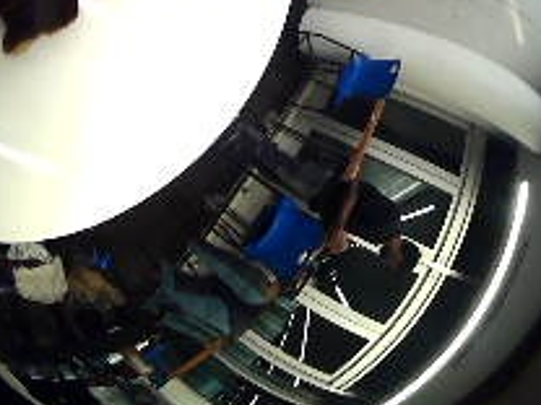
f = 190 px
What is the depth value of the spot at pixel x=282, y=94?
about 212 cm
Compared with the spot at pixel x=162, y=196, is the spot at pixel x=126, y=273 closer to the camera? (yes/no)
no
From the camera, how far is the spot at pixel x=381, y=66?
about 117 cm
depth of the spot at pixel x=378, y=102
about 175 cm
What's the 3D distance the spot at pixel x=282, y=94 to the spot at pixel x=378, y=102?
about 112 cm
